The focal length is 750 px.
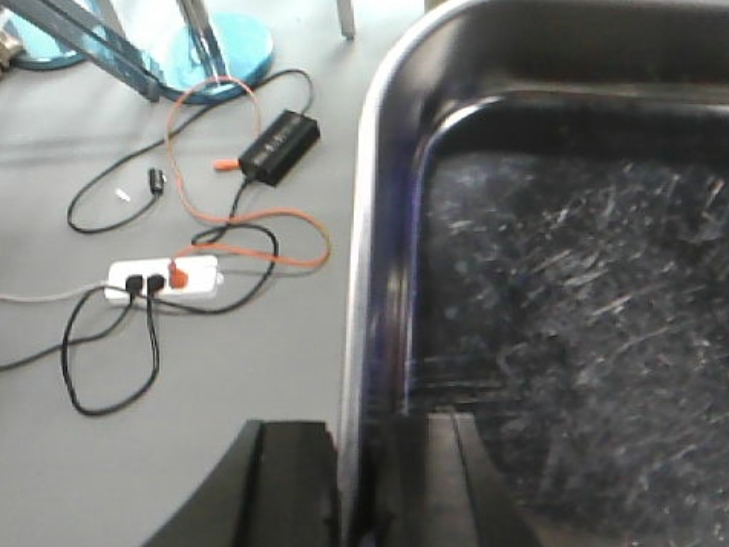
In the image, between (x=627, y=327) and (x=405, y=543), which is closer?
(x=405, y=543)

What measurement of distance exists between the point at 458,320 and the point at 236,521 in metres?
0.105

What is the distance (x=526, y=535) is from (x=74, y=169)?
1.808 meters

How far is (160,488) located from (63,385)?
0.252 metres

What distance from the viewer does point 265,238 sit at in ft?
5.184

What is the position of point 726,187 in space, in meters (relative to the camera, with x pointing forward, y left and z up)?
(0.197, -0.093, 0.022)

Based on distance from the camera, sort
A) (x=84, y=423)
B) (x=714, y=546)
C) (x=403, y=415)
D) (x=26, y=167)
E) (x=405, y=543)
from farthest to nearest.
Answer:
1. (x=26, y=167)
2. (x=84, y=423)
3. (x=714, y=546)
4. (x=403, y=415)
5. (x=405, y=543)

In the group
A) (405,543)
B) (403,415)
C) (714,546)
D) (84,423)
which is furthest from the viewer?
(84,423)

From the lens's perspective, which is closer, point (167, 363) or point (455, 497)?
point (455, 497)

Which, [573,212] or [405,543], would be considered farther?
[573,212]

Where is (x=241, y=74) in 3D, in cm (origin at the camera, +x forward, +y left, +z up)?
(194.9, 32.2, 52.2)

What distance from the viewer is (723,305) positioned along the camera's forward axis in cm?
18.8

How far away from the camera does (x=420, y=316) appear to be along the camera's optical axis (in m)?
0.184

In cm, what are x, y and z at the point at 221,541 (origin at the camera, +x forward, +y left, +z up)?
(8.4, 1.6, -3.0)

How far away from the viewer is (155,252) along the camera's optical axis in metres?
1.528

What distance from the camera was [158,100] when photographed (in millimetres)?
1920

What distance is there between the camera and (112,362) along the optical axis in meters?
1.319

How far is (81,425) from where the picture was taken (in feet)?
4.098

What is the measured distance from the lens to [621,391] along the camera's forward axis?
18.2 centimetres

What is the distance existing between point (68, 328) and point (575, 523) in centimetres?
134.3

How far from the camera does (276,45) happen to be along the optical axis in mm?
2046

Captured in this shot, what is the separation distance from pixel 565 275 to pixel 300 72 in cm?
182.4

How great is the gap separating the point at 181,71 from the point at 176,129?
10.87 inches
